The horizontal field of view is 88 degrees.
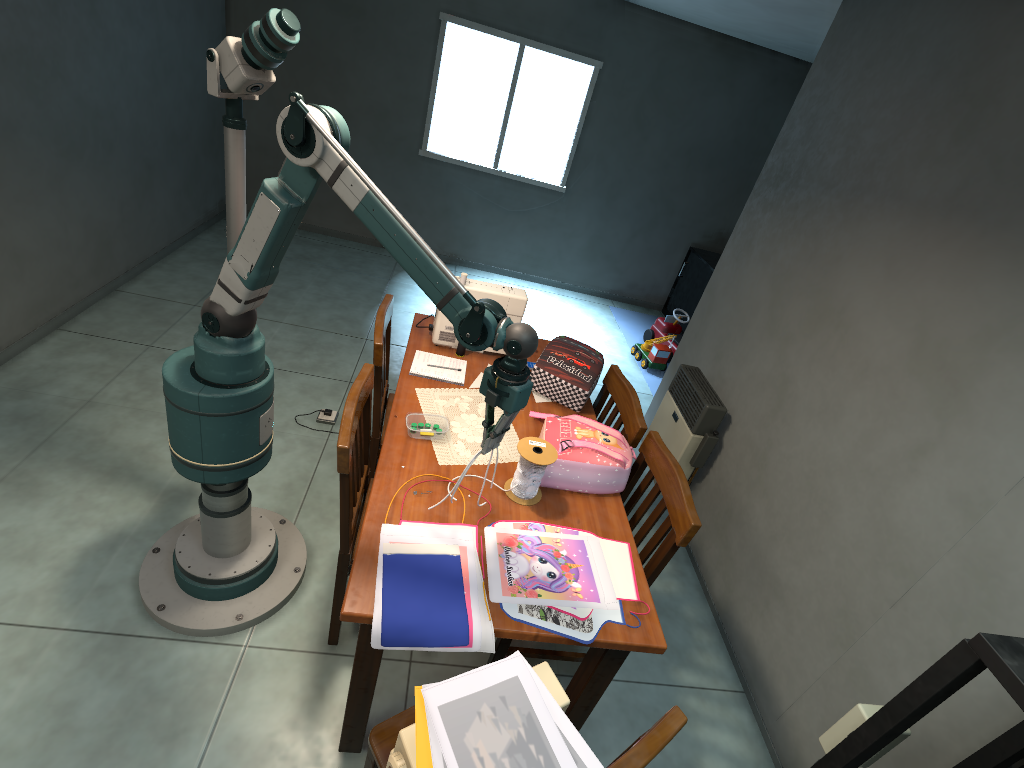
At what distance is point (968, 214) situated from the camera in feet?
5.259

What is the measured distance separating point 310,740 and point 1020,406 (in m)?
2.222

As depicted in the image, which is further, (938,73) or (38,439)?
(38,439)

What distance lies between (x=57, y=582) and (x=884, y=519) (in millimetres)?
2786

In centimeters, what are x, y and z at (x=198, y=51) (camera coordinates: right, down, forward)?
(-232.4, -246.5, 390.6)

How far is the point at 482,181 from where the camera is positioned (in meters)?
4.976

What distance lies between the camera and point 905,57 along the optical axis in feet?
6.405

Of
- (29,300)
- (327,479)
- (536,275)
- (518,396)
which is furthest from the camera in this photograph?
(536,275)

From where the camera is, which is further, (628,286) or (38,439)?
(628,286)

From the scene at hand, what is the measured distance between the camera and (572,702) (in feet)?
5.068

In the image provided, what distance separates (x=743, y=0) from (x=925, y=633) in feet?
10.969

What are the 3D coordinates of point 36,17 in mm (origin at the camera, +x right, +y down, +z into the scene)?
(-2207, -1701, 2445)

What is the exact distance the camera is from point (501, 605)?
129.1cm

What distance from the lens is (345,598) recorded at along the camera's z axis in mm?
1205

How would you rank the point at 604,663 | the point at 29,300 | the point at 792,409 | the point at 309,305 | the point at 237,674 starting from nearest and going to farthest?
the point at 604,663 → the point at 237,674 → the point at 792,409 → the point at 29,300 → the point at 309,305

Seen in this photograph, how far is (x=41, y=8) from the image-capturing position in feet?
8.080

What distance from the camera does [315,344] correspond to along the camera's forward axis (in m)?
3.494

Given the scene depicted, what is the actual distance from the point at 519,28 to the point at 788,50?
7.254ft

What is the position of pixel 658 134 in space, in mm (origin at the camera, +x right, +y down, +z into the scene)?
(1344, -2288, 4831)

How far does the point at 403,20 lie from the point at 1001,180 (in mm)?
4294

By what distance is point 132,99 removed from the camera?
325.0 centimetres

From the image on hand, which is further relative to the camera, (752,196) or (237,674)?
(752,196)

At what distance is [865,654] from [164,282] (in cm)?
435.2
